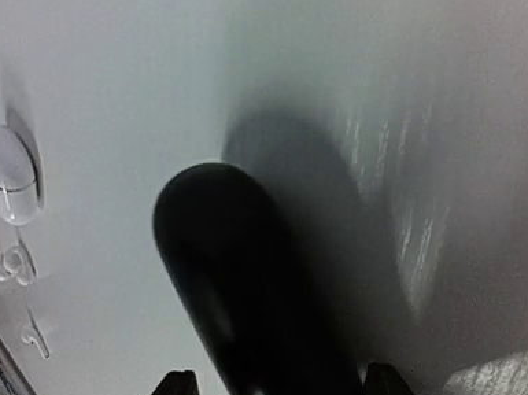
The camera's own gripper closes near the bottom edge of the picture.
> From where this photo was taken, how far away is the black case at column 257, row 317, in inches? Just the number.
3.3
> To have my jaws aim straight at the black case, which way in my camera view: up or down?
up
